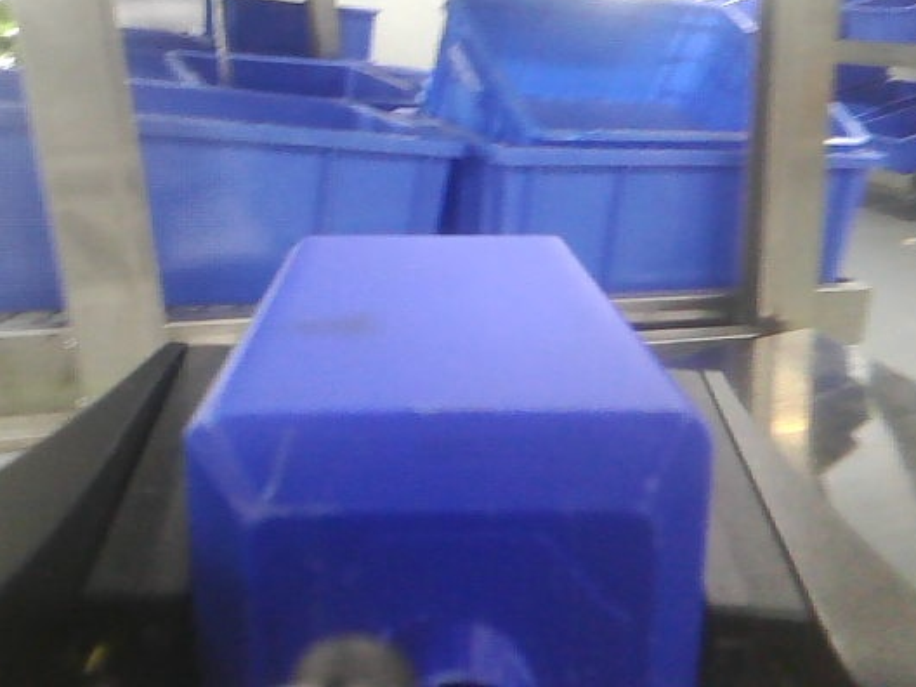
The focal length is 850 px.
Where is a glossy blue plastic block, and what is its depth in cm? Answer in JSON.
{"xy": [448, 462], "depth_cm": 7.2}
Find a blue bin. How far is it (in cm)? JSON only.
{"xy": [252, 174], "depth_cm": 75.2}
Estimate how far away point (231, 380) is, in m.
0.08
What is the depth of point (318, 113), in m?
1.03
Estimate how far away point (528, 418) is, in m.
0.07
